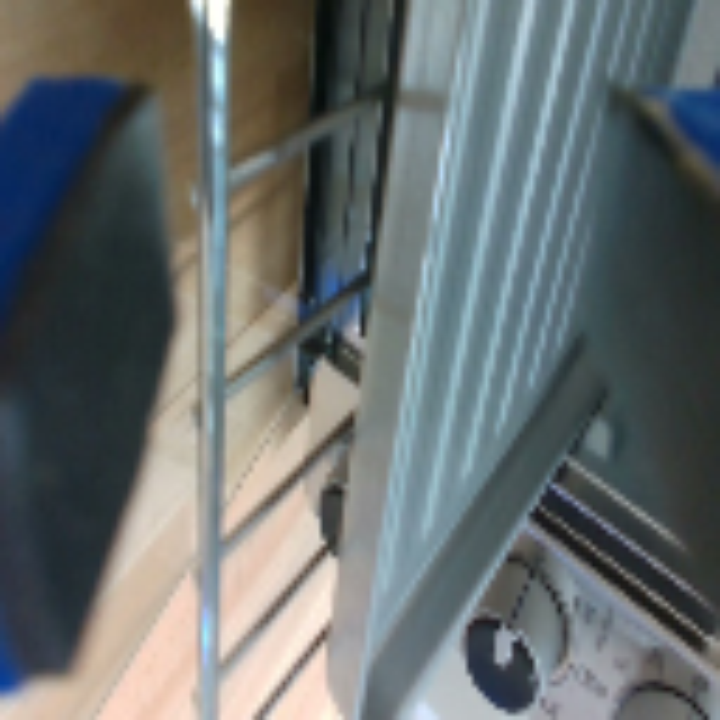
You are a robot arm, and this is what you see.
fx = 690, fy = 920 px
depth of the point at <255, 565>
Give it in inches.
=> approximately 14.2 in
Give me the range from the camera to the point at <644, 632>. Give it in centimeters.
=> approximately 24.3 cm
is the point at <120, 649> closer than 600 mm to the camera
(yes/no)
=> yes
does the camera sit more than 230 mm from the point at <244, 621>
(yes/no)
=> yes
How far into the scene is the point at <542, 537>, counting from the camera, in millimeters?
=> approximately 255 mm
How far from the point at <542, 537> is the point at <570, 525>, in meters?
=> approximately 0.010 m
